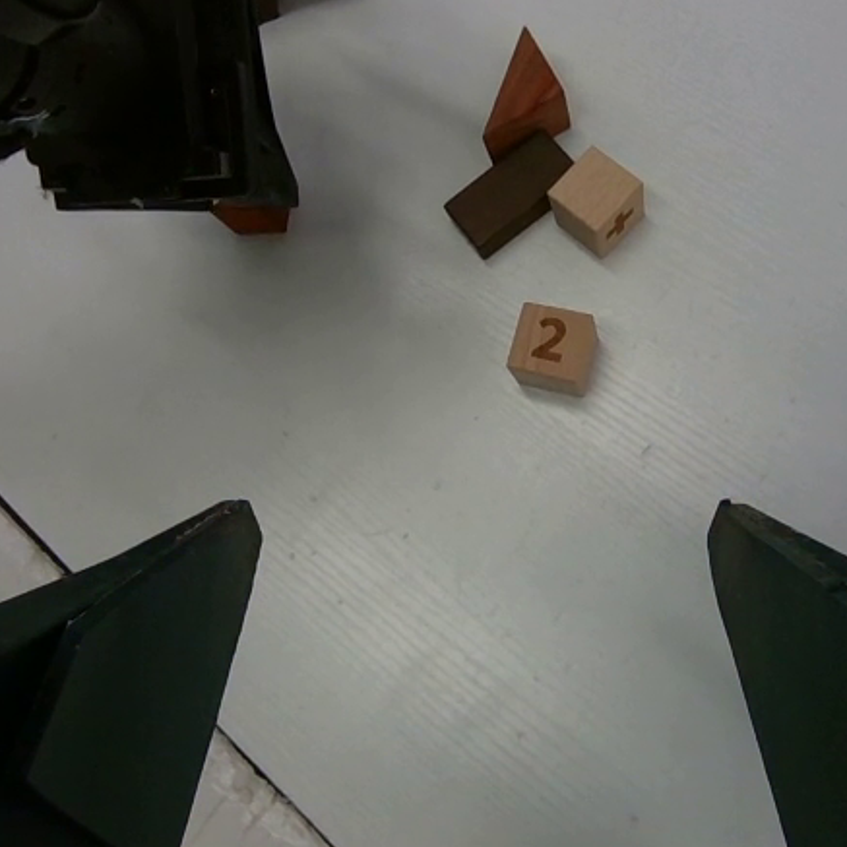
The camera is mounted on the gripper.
Question: Right or left: which direction should I push the cube @ (597,196) to widen its gap from the photo's centre line? Format: JSON
Answer: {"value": "right"}

Question: Is less or more of the cube @ (597,196) found on the photo's right half than on its left half? Format: JSON
Answer: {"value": "more"}

